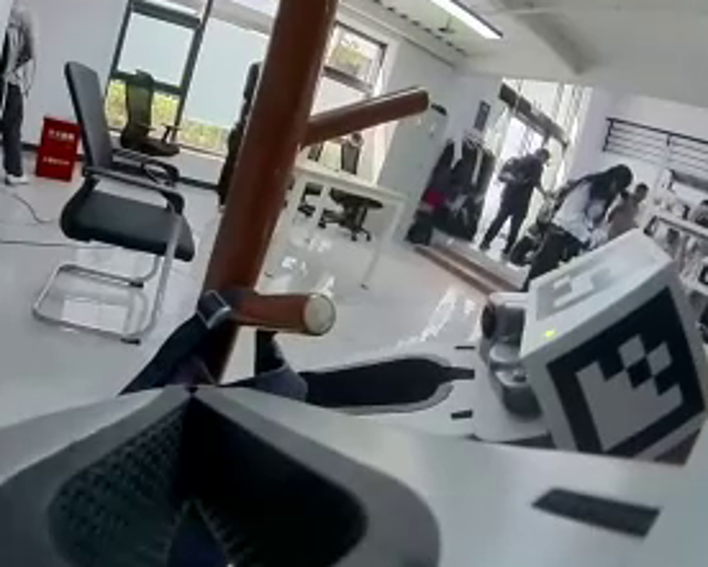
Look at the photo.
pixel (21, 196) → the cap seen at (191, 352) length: 2.65 metres.
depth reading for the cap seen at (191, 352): 0.20 metres.
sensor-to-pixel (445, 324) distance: 3.07 metres.
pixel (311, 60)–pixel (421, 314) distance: 2.95 metres.
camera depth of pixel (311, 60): 0.18 metres.
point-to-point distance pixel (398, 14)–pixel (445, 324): 3.83 metres.
